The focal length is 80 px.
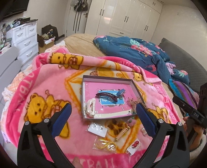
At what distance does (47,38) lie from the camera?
1158 mm

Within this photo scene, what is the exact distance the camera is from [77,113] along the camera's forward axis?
0.944ft

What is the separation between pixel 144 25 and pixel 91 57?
277.3 centimetres

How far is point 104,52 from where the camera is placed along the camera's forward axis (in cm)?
77.0

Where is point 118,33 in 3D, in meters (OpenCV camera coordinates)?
(0.500, -1.636, 2.257)

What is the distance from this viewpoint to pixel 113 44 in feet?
2.319

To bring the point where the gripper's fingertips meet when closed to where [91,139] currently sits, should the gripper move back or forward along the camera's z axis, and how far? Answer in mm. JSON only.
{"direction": "forward", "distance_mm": 91}

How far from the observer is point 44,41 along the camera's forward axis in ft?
3.377

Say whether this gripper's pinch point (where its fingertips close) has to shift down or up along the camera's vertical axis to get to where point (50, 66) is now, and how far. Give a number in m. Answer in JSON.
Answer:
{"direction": "up", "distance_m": 0.123}

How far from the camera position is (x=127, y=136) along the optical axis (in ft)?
0.836

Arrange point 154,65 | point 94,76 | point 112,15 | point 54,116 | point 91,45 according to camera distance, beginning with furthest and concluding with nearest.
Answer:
point 112,15 > point 91,45 > point 154,65 > point 94,76 > point 54,116

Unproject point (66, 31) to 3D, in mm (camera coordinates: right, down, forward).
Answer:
(-1522, -2079, 2541)

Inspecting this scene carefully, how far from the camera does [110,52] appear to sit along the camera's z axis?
0.702 m

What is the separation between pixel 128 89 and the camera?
0.464 meters

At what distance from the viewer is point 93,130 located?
24.0cm

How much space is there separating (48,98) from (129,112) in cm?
38.0

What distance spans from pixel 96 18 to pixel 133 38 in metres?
1.657

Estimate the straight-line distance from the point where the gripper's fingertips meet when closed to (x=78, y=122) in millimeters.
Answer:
196

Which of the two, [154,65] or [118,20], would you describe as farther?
[118,20]

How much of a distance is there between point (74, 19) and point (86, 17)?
486 mm

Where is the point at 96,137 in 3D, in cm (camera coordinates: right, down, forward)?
(-2.3, 19.6, 23.1)

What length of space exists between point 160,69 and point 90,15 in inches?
96.88

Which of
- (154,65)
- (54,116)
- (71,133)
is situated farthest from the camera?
(154,65)

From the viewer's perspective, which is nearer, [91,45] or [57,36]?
[91,45]

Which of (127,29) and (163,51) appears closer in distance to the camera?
(163,51)

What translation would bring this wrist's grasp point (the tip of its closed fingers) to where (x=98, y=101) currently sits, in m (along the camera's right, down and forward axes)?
(-0.020, 0.052, 0.218)

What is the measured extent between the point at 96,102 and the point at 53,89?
209 mm
